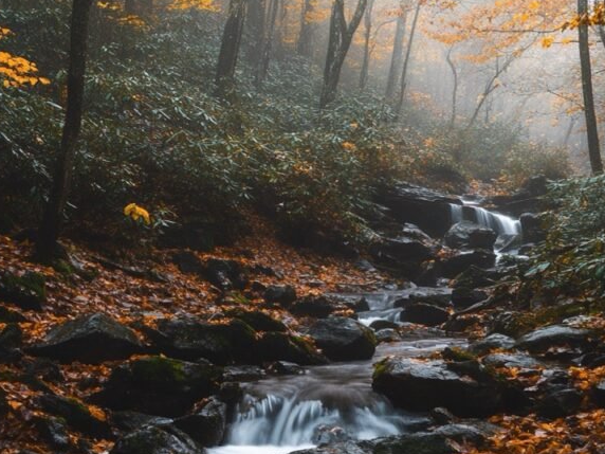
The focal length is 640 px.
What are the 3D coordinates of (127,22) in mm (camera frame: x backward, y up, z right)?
(-18656, 5687, -4840)

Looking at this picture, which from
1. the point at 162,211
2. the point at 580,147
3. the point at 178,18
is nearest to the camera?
the point at 162,211

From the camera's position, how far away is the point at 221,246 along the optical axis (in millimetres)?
12883

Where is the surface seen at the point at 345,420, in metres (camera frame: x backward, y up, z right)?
(-6.71, -2.04, 0.46)

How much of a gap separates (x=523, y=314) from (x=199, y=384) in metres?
5.09

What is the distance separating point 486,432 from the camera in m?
5.68

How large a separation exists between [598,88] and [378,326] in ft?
139

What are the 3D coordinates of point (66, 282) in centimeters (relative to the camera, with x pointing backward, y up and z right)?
(-902, -75, -318)

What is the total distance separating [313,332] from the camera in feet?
31.1

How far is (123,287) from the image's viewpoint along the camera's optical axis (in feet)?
32.1

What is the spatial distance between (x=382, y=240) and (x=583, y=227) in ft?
17.0

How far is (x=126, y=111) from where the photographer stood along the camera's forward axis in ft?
44.2

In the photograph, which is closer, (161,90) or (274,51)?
(161,90)

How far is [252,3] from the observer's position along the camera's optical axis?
93.5 ft

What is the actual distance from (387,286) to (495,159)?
53.3ft

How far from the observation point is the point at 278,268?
13.2 meters

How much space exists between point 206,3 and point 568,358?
62.3 feet

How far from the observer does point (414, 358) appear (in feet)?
25.5

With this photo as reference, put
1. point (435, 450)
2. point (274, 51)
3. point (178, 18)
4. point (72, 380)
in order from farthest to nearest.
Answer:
point (274, 51), point (178, 18), point (72, 380), point (435, 450)

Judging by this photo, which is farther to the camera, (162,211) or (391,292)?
(391,292)

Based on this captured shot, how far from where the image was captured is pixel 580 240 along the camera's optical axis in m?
10.6

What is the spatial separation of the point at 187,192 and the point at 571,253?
717 centimetres

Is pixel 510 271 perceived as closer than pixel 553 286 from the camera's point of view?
No
